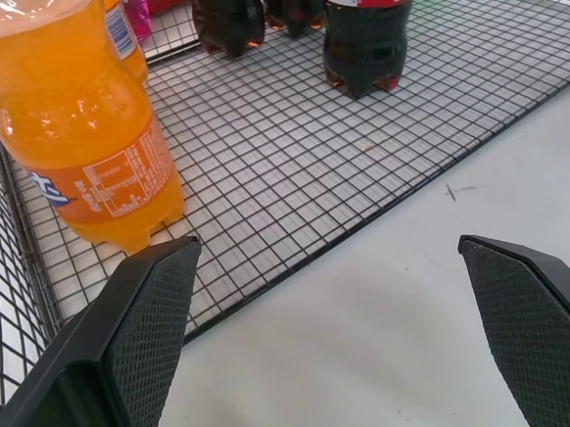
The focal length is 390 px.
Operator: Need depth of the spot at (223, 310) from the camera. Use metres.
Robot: Roughly 0.178 metres
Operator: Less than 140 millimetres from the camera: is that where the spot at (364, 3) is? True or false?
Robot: False
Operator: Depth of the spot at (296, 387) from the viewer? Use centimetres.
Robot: Roughly 15.2 centimetres
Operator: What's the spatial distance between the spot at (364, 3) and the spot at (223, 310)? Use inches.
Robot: Roughly 7.9 inches
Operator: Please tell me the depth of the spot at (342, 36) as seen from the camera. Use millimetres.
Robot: Roughly 257 millimetres
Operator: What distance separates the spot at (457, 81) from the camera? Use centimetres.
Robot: Roughly 28.8 centimetres
